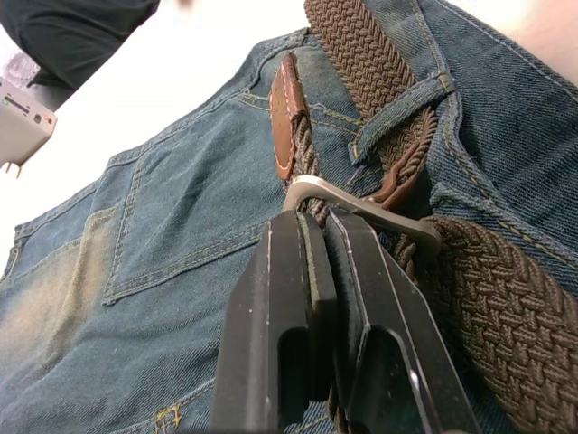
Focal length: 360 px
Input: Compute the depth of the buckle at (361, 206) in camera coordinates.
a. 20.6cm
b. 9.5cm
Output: b
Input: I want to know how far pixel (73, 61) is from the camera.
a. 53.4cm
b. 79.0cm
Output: b
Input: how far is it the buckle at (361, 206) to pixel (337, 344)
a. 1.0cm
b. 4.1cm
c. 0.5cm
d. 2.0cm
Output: b
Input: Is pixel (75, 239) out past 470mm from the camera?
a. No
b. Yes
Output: a
